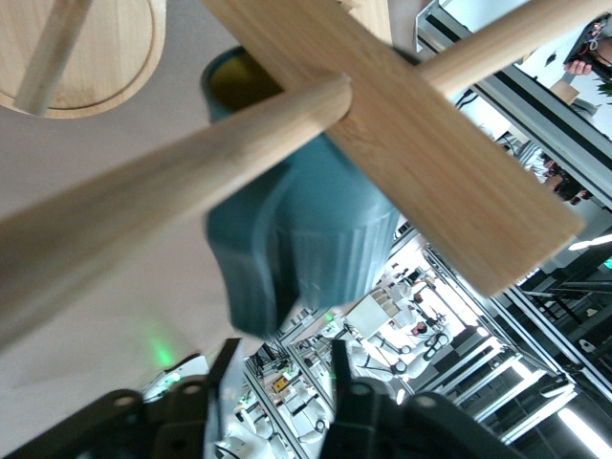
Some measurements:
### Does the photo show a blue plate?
No

